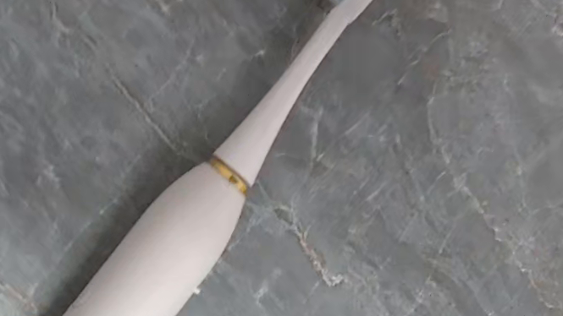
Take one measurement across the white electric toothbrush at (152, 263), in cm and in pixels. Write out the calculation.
Real span ≈ 2.3 cm
Opposite edges: (121, 241), (193, 293)
Apparent span = √((193 − 121)² + (293 − 241)²) = 89 px
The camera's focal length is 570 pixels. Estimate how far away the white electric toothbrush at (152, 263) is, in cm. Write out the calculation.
Depth = focal length × real span / apparent span = 570 × 2.3 / 89 = 14.7 cm
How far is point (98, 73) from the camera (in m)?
0.15
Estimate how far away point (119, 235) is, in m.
0.16
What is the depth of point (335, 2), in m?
0.16
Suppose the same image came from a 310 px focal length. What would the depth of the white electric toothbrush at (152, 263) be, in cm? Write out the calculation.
Depth = focal length × real span / apparent span = 310 × 2.3 / 89 = 8.0 cm
